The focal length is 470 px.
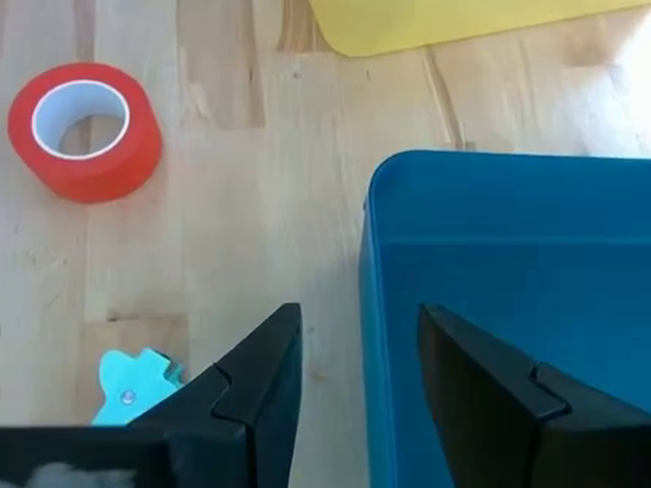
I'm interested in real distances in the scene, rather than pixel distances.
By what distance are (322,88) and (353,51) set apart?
0.103 feet

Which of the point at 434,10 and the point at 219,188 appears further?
the point at 434,10

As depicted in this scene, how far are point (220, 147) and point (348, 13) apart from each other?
0.11 metres

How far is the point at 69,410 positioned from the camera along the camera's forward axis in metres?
0.19

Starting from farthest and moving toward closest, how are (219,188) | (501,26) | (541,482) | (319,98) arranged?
(501,26), (319,98), (219,188), (541,482)

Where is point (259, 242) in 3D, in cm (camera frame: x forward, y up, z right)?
(22.6, 0.1, -3.1)

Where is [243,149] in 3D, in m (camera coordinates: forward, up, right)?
(0.244, 0.048, -0.042)

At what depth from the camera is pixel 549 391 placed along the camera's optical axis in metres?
0.07

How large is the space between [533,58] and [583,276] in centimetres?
13.8

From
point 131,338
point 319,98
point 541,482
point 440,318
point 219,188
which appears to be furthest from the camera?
point 319,98

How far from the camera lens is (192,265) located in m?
0.22

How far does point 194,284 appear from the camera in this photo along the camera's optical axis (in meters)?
0.22

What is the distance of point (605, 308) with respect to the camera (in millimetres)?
229

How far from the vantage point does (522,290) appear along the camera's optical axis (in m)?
0.23

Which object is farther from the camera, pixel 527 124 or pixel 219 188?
pixel 527 124

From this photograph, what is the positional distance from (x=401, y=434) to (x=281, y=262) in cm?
9.2

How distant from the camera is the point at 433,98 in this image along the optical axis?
0.878 ft

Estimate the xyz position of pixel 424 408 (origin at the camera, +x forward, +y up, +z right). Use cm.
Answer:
(20.4, -7.1, 4.3)

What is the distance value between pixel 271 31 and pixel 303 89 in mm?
44

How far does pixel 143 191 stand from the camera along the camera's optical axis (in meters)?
0.23

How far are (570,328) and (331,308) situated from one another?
114mm

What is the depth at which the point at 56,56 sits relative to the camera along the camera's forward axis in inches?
9.98

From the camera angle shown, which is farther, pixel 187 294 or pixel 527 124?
pixel 527 124
